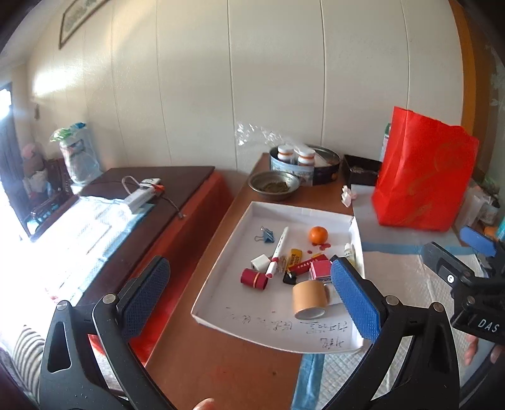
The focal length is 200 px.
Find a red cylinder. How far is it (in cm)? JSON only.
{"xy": [254, 278], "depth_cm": 30.2}
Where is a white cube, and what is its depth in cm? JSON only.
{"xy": [260, 262], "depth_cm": 33.0}
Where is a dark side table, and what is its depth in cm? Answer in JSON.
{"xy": [181, 181], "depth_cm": 83.5}
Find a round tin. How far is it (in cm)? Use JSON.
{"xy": [305, 164], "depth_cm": 58.5}
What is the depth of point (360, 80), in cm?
56.8
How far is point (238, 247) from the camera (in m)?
0.40
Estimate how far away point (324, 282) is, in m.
0.28
